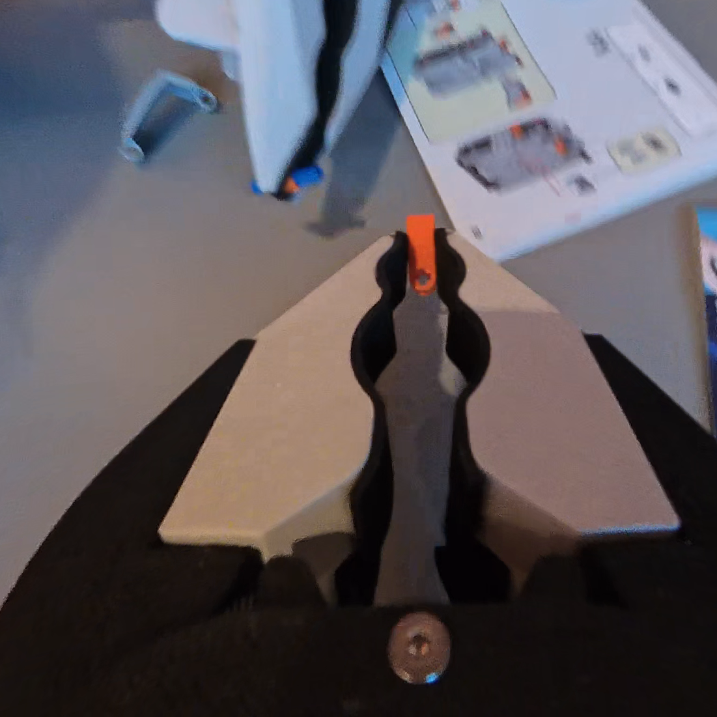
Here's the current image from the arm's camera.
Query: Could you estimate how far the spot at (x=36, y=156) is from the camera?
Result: Approx. 25.9 centimeters
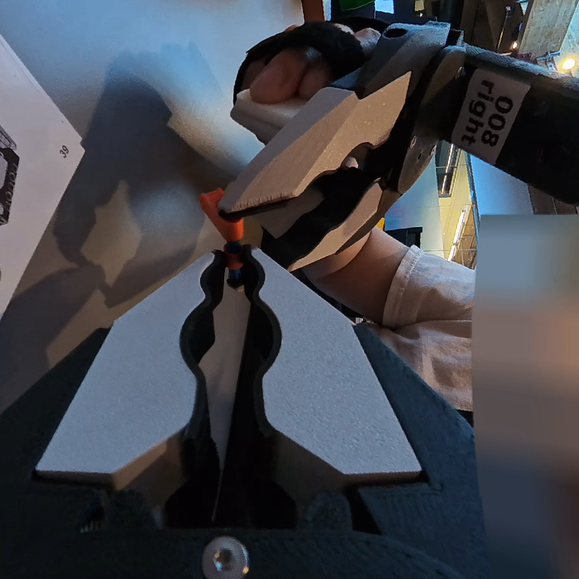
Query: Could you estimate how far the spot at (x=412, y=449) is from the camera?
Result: Approx. 7.1 centimeters
